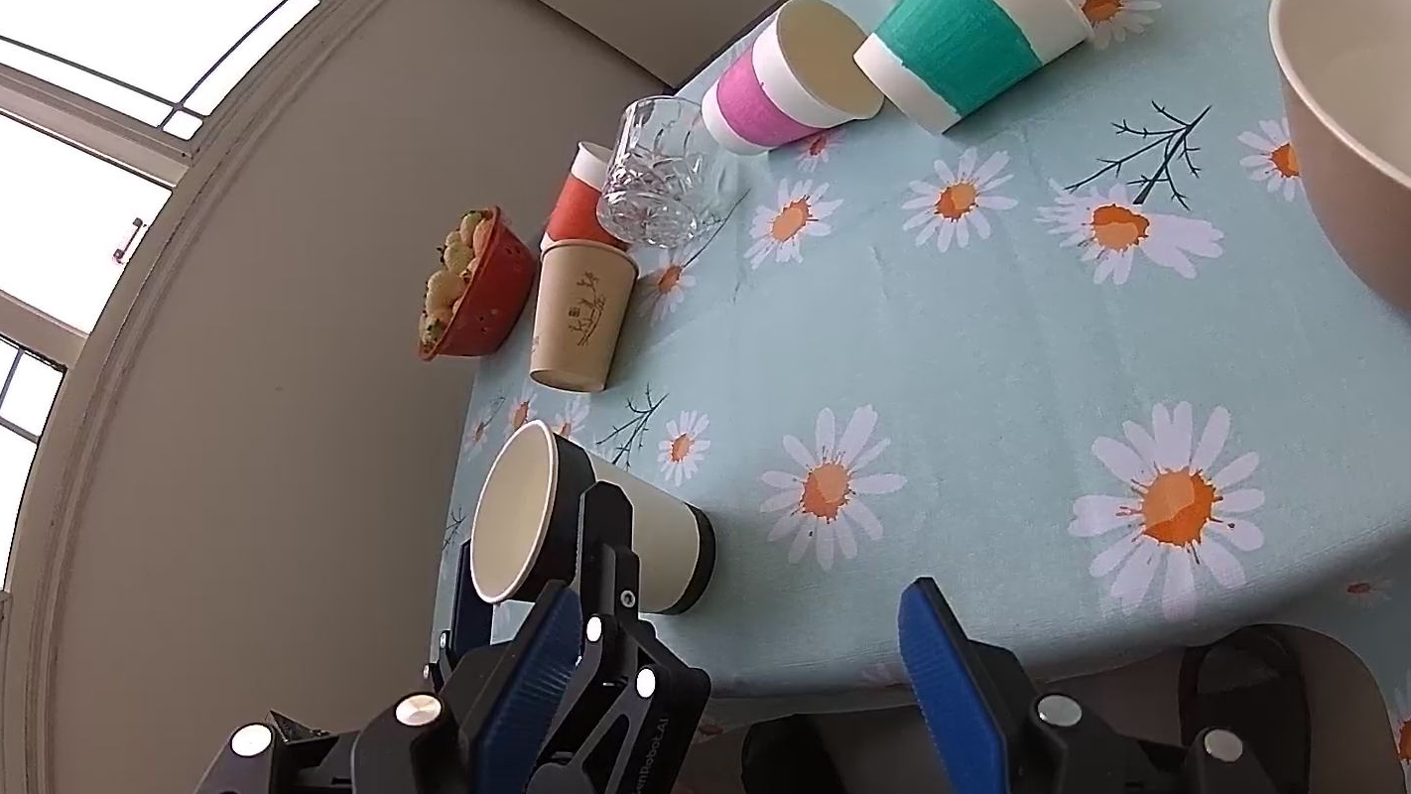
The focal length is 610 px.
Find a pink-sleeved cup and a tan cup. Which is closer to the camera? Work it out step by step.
Pink-sleeved cup: pixel (794, 83), depth ≈ 25.9 cm
Tan cup: pixel (584, 281), depth ≈ 37.4 cm
Comparison: 25.9 < 37.4
Closer: pink-sleeved cup
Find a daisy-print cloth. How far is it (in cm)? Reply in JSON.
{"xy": [1059, 357], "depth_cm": 18.0}
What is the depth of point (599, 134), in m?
1.35
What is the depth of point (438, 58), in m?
1.03
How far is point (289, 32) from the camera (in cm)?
75.2
